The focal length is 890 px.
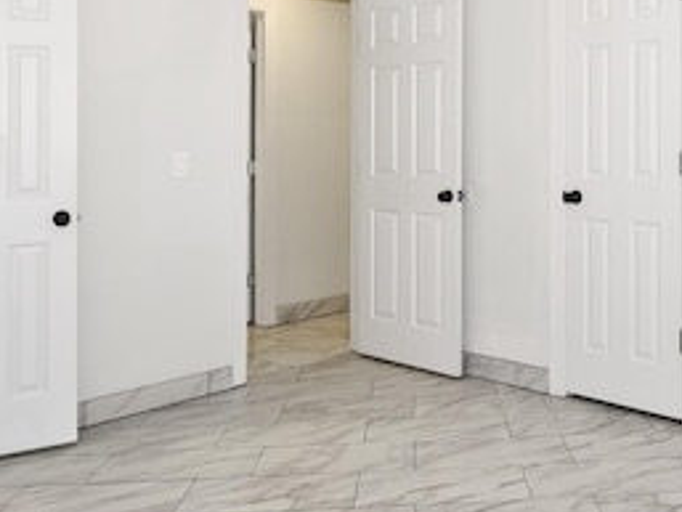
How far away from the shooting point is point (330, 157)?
21.3ft

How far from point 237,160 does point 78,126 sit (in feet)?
2.85

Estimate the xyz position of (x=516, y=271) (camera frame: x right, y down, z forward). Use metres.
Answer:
(0.91, 0.08, 4.51)

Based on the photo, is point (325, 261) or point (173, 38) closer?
point (173, 38)

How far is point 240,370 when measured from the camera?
4835 millimetres

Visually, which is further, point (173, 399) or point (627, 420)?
point (173, 399)

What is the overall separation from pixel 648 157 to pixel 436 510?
1.78m

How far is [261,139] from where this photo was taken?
6202 mm

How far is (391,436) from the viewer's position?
12.8 ft

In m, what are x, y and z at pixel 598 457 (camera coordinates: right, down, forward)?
(1.02, 0.79, 3.49)

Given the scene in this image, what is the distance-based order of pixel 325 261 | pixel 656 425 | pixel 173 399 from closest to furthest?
1. pixel 656 425
2. pixel 173 399
3. pixel 325 261

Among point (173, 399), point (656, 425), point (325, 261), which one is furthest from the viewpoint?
point (325, 261)

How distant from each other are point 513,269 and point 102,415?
2058 millimetres

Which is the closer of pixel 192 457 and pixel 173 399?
pixel 192 457

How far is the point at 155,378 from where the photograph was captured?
456 centimetres

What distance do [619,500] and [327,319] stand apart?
3582 millimetres

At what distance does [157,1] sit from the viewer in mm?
4380

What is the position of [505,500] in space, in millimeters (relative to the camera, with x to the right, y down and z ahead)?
(584, 845, 3159)

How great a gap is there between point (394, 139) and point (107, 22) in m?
1.62

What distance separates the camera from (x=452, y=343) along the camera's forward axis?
4.76 metres

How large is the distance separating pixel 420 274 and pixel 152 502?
2.02 meters

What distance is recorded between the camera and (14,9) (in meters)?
3.78

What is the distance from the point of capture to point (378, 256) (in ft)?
17.0
